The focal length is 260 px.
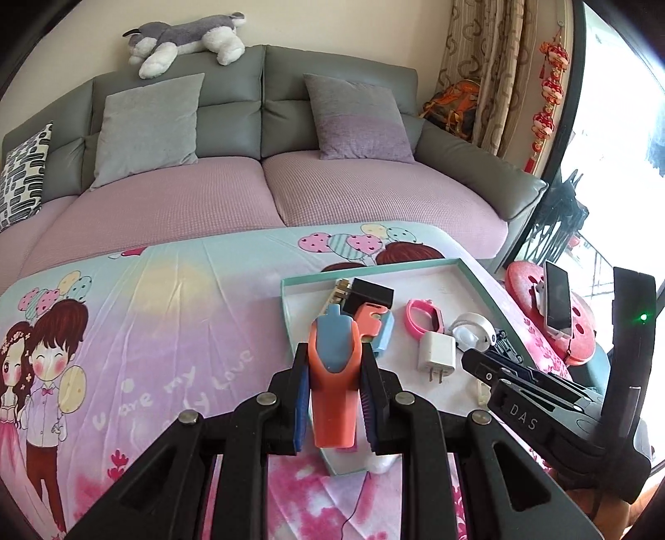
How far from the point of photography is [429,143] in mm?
996

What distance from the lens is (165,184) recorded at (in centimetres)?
53.7

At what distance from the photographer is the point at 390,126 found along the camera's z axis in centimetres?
82.4

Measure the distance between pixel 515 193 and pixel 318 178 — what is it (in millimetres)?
711

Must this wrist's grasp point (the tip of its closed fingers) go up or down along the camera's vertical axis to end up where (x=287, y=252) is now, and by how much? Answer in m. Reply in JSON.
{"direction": "up", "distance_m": 0.088}

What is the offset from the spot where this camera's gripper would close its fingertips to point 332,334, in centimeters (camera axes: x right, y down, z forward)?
(0.1, -1.6, -3.1)

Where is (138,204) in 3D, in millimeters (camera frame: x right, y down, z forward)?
(-460, -196, 459)

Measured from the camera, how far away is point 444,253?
442 millimetres

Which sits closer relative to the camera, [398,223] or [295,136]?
[398,223]

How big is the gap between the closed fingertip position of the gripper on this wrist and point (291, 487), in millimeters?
149

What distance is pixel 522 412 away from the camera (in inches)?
3.56

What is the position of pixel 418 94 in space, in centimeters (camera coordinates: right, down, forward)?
(50.4, -111.6, 111.2)

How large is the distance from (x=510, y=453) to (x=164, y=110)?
1001 millimetres

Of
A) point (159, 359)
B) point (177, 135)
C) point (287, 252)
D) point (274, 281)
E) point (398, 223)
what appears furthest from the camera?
point (177, 135)

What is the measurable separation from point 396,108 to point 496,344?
101.3 cm

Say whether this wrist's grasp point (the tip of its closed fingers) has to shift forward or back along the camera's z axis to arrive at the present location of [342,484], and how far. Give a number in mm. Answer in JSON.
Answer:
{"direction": "forward", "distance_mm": 47}

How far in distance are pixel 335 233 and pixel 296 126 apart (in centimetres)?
63.4

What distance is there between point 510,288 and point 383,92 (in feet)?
3.00

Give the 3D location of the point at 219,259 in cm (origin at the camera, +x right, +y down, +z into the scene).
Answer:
(-16.8, -4.1, 35.8)

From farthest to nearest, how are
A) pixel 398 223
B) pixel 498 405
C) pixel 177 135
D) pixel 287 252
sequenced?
pixel 177 135 → pixel 398 223 → pixel 287 252 → pixel 498 405

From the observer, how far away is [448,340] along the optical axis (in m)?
0.27

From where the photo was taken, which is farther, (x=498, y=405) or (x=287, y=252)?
(x=287, y=252)

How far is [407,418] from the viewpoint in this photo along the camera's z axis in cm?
7.1

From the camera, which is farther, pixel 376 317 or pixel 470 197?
pixel 470 197

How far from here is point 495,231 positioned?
2.427 ft

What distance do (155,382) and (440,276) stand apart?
0.42 meters

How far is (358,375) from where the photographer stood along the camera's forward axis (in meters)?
0.10
